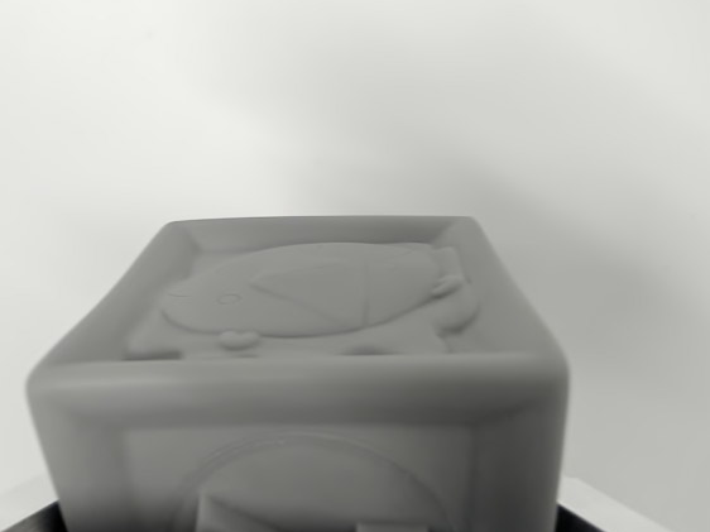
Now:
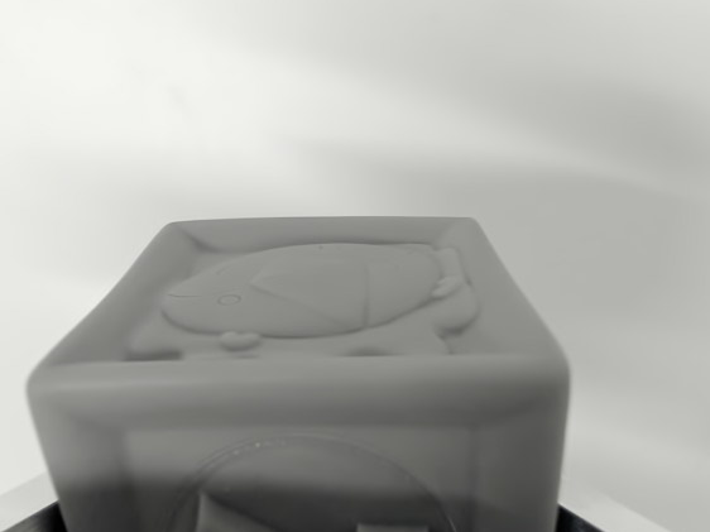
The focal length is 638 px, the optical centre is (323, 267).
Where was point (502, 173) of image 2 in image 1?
out of view
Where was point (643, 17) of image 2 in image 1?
out of view
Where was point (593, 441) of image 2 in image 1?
[574, 208]
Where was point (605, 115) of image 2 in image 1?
out of view
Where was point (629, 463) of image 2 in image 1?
[602, 242]
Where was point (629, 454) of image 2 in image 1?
[604, 232]
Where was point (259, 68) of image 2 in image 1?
out of view
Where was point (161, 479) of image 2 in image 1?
moved
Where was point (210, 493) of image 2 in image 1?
moved
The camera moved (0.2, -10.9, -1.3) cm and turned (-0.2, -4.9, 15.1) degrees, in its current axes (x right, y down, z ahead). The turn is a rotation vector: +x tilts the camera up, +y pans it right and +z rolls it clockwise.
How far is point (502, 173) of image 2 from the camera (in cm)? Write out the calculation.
Same point in image 1: out of view, so can't triangulate
Estimated depth ~ 20.6 cm
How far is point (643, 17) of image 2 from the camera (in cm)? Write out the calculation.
Same point in image 1: out of view, so can't triangulate
Estimated depth ~ 19.3 cm
